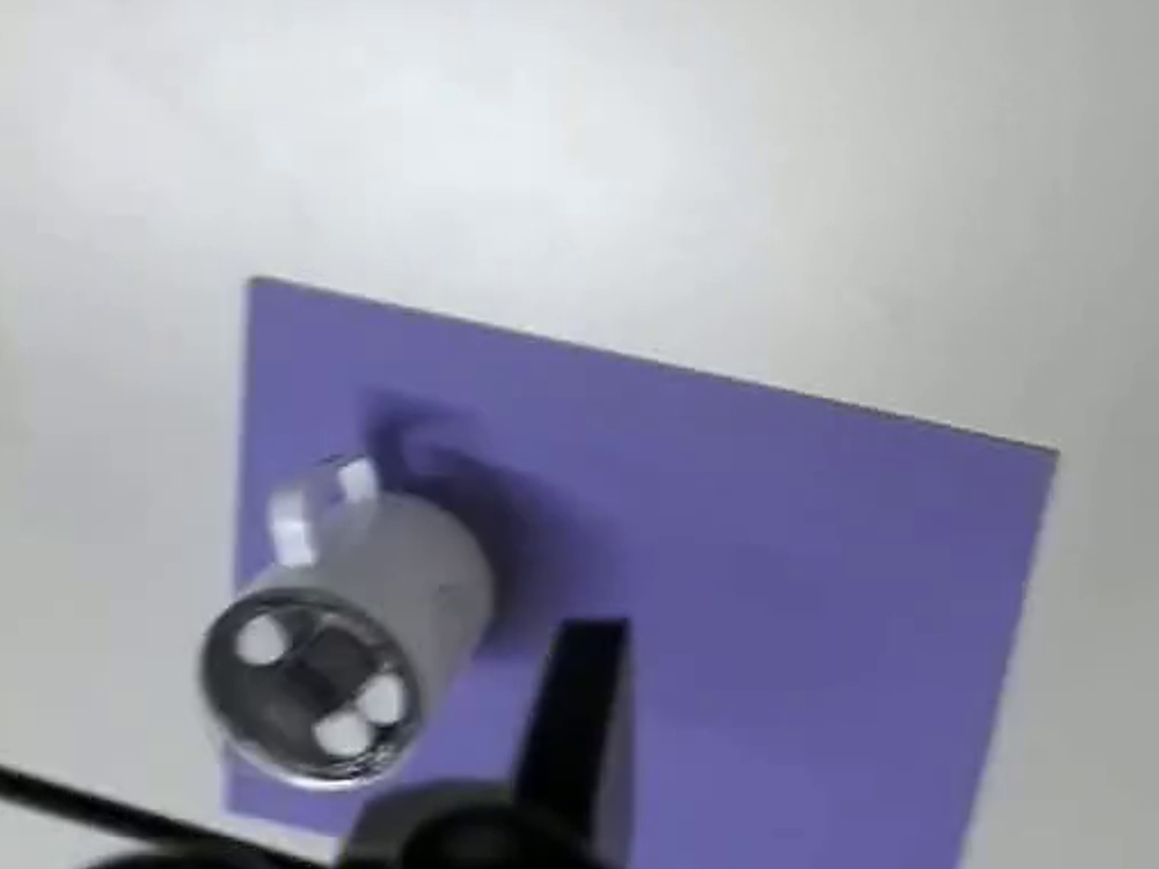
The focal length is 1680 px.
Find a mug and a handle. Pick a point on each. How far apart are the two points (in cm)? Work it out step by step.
Mug: pixel (337, 646), depth ≈ 60.6 cm
Handle: pixel (346, 474), depth ≈ 66.8 cm
Gap in the image plane ≈ 6.4 cm
Depth gap = 66.8 - 60.6 = 6.2 cm
Straight-line distance = √(gap in the image plane² + depth gap²) = √(6.4² + 6.2²) = 8.9 cm
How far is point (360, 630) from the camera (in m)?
0.60
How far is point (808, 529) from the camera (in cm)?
67.1
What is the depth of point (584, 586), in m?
0.69
